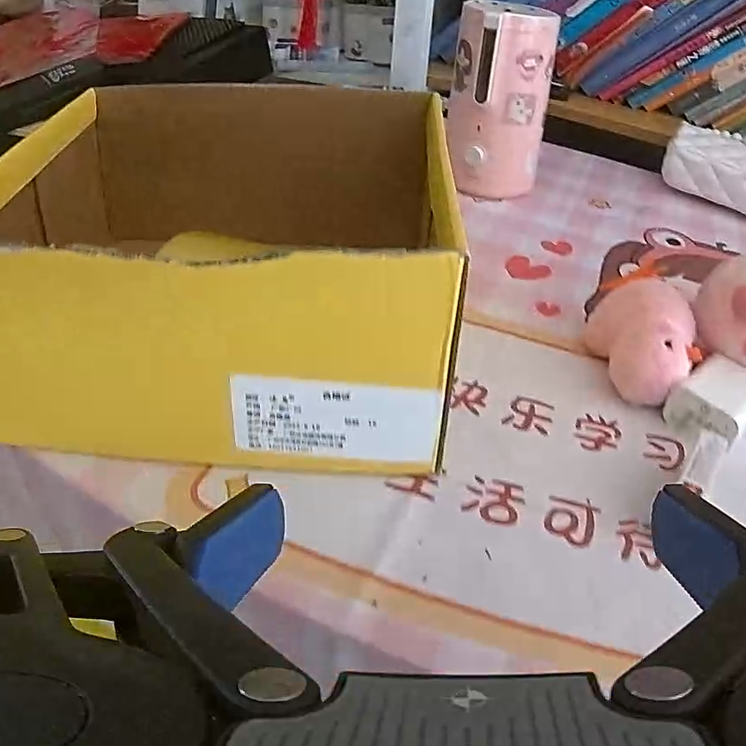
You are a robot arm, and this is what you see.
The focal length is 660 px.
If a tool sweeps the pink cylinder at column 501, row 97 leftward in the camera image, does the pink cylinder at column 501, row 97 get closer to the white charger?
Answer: no
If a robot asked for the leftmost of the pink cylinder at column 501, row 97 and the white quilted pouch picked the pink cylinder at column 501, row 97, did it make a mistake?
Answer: no
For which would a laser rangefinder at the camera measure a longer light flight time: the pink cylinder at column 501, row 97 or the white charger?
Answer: the pink cylinder
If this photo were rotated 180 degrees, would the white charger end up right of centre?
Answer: no
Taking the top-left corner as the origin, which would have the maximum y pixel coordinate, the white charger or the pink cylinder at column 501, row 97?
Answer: the white charger
